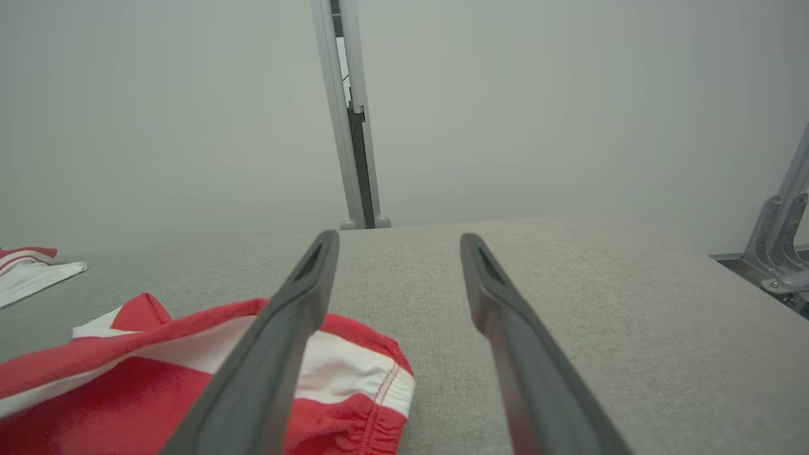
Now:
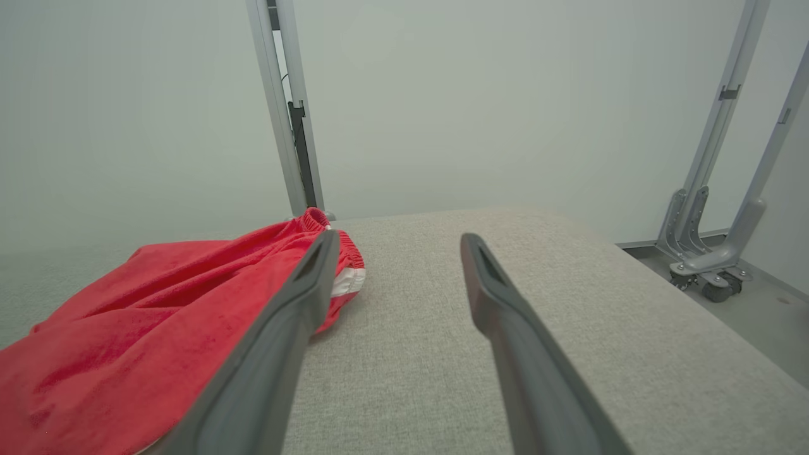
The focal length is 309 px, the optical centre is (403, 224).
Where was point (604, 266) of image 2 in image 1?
[716, 288]
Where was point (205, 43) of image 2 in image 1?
[273, 53]
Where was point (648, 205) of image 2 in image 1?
[735, 214]
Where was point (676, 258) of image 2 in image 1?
[768, 273]
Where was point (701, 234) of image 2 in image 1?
[797, 247]
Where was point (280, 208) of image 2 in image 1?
[337, 213]
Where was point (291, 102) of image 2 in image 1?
[350, 108]
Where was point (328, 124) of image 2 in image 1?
[387, 129]
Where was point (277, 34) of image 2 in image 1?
[340, 41]
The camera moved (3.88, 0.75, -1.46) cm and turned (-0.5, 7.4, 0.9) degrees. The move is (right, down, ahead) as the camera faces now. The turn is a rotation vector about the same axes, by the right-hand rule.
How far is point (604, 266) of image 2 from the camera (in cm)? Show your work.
In image 1: (716, 288)
Lens distortion: too large to triangulate
Estimated depth ≈ 31.8 cm
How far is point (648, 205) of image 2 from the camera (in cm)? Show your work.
In image 1: (735, 214)
Lens distortion: too large to triangulate
Estimated depth ≈ 82.6 cm
